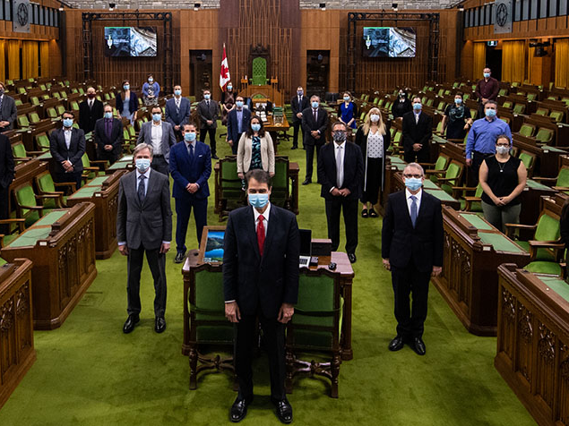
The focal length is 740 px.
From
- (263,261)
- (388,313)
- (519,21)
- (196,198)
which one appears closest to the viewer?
(263,261)

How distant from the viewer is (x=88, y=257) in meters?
7.53

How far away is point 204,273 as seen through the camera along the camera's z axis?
17.1ft

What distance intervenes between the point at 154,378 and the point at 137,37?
78.2ft

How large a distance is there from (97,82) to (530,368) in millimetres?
25259

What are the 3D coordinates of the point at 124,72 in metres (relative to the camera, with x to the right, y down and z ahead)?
(-6.12, -5.38, 27.87)

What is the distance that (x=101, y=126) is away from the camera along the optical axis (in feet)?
37.5

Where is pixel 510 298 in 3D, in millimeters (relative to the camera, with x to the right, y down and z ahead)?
(1603, 608, 5293)

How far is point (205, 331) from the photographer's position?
5.35 meters

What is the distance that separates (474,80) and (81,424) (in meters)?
25.0

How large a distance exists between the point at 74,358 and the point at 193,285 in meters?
1.21

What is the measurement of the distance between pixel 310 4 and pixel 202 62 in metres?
5.21

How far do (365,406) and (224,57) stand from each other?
16.4 meters

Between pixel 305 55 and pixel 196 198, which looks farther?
pixel 305 55

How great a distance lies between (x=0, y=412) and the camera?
4752 mm

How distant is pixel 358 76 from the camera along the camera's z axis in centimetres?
2782

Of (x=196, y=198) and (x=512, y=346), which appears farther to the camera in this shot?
(x=196, y=198)

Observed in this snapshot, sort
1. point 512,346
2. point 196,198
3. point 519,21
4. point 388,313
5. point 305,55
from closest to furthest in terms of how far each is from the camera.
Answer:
1. point 512,346
2. point 388,313
3. point 196,198
4. point 519,21
5. point 305,55

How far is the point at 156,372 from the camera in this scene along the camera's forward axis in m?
5.40

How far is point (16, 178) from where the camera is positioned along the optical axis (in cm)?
797

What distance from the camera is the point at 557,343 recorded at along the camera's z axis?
4.45 metres

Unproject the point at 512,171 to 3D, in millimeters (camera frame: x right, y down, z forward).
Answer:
(2321, -424, 7570)

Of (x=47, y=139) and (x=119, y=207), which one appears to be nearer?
(x=119, y=207)
